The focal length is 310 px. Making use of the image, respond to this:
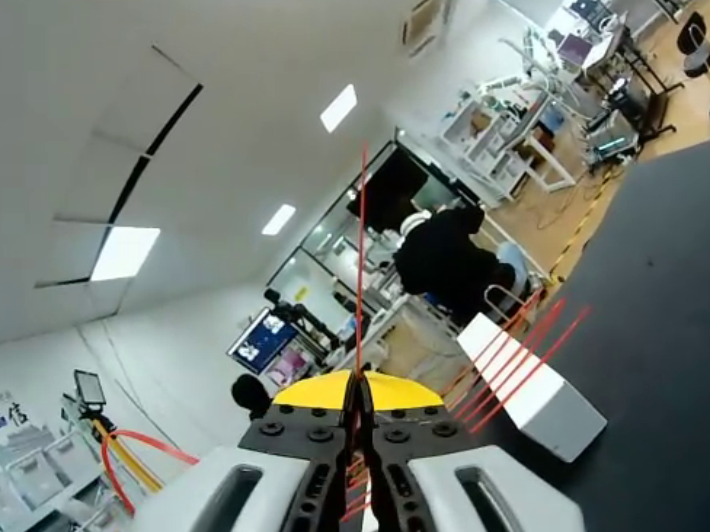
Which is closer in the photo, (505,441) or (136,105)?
(505,441)

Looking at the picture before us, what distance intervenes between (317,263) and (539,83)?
4.591 m

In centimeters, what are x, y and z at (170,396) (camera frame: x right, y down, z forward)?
(-175.5, 128.7, 237.8)

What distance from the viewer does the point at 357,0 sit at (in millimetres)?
1969

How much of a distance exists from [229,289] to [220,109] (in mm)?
3803

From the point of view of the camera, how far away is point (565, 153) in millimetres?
3113

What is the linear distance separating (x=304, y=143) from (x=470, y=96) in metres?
2.882

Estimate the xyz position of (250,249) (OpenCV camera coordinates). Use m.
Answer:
(-1.704, -0.256, 4.834)

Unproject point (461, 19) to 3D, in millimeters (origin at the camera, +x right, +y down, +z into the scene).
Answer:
(1821, -4122, 3709)

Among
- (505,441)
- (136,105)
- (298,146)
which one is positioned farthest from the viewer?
(298,146)

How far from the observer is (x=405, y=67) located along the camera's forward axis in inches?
156.30

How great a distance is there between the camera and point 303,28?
1866 mm

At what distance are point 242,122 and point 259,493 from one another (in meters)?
2.770

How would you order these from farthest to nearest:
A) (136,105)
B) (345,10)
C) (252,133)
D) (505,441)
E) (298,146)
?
(298,146), (252,133), (345,10), (136,105), (505,441)

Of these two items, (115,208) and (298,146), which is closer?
(115,208)

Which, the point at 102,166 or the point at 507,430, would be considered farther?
the point at 102,166

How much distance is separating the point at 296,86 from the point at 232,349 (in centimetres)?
249.1

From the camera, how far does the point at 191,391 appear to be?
265.4cm

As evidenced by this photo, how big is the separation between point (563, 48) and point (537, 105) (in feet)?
3.461

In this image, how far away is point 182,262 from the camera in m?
3.229

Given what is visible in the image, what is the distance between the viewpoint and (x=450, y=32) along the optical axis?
151.87 inches

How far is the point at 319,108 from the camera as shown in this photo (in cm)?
317.4

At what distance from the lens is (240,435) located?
2.648 m
